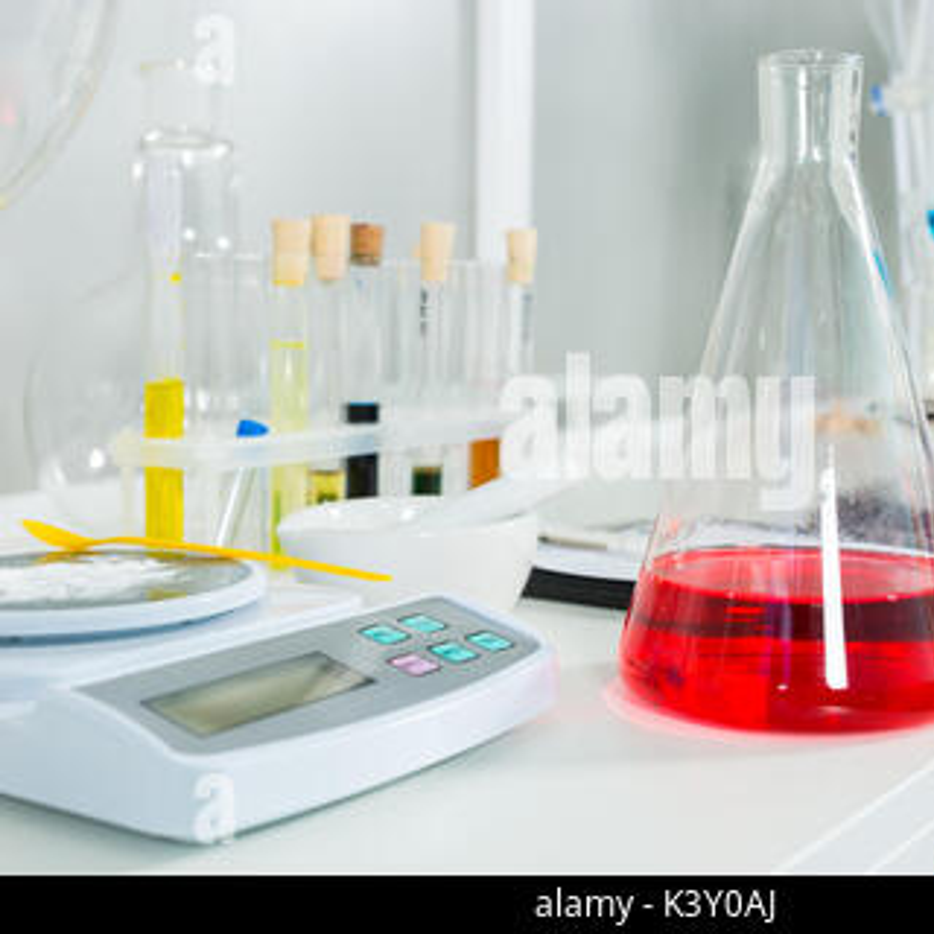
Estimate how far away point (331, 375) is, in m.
0.825
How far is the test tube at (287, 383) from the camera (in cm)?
79.2
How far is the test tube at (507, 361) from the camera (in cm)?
91.4
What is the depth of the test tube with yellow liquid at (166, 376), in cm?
77.5
